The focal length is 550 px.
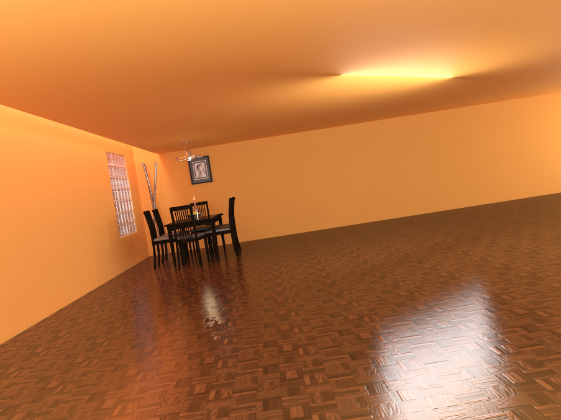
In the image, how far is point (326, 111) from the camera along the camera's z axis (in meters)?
7.14

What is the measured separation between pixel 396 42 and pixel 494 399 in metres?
2.59

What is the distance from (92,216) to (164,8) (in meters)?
4.76

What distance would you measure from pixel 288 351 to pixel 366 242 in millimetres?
4144

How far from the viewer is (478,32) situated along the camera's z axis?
389 cm

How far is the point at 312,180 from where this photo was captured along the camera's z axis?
9.49m

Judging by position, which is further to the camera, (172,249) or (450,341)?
(172,249)

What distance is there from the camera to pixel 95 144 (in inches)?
288

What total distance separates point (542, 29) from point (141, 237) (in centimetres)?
675

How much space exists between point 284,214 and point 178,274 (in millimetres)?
3295

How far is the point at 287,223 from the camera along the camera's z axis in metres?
9.50

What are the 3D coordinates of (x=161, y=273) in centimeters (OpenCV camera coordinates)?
(-149, 80, 685)

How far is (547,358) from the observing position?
2.26 meters

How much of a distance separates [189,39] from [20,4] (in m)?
0.98

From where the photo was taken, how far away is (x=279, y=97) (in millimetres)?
5381

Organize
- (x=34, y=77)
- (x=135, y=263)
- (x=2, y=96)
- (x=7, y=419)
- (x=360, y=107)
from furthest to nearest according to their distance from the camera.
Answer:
1. (x=135, y=263)
2. (x=360, y=107)
3. (x=2, y=96)
4. (x=34, y=77)
5. (x=7, y=419)

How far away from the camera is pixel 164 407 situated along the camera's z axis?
235cm

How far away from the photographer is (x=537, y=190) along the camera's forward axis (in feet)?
31.5

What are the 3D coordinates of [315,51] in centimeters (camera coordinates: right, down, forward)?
(23, -106, 368)

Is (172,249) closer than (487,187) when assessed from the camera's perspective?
Yes

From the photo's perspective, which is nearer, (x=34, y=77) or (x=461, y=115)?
(x=34, y=77)

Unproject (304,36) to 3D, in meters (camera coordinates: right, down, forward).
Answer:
(0.14, -1.03, 3.27)

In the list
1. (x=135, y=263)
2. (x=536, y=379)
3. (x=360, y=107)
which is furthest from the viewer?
(x=135, y=263)
